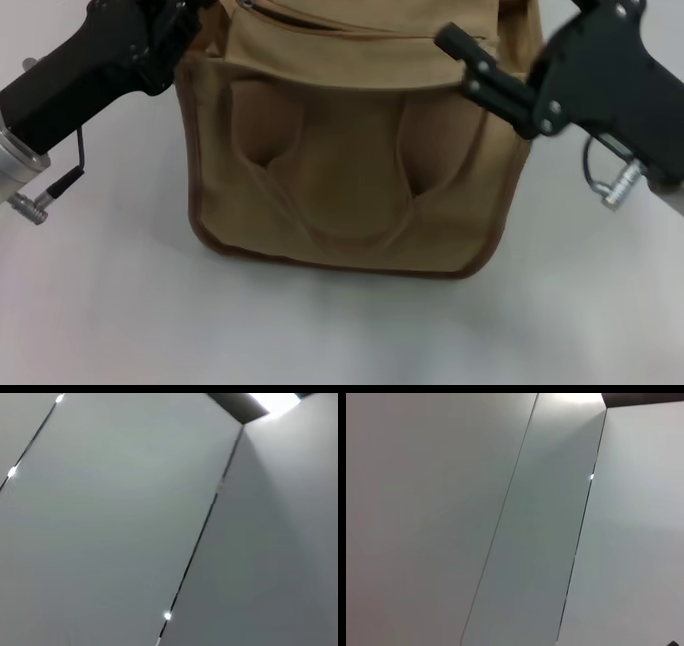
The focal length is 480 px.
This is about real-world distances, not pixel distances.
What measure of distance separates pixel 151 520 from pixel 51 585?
0.232 meters

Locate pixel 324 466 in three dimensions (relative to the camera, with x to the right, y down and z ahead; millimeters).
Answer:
(249, -85, 795)

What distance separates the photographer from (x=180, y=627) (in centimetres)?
87.0

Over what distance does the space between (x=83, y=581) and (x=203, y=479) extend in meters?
0.343

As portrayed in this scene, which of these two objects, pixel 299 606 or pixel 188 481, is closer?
pixel 299 606

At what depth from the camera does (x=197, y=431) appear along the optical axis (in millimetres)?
1037

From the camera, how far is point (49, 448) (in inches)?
33.80

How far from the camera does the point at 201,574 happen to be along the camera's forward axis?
910 mm

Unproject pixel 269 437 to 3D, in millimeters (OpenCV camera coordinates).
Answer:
(198, -162, 975)

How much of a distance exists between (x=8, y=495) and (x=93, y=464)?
16.9cm

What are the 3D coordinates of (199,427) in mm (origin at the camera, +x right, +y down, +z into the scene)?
(65, -197, 1042)

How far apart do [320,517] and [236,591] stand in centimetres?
18.1

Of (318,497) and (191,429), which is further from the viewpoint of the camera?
(191,429)

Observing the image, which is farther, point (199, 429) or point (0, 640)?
point (199, 429)

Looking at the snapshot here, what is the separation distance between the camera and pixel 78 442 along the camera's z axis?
889 millimetres

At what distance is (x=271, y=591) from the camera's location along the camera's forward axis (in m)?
0.743

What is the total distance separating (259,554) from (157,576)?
0.693 ft

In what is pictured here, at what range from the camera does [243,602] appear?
2.561 ft

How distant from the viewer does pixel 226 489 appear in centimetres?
100.1

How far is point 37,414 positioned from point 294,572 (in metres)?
0.517

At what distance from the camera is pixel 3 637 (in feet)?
2.483
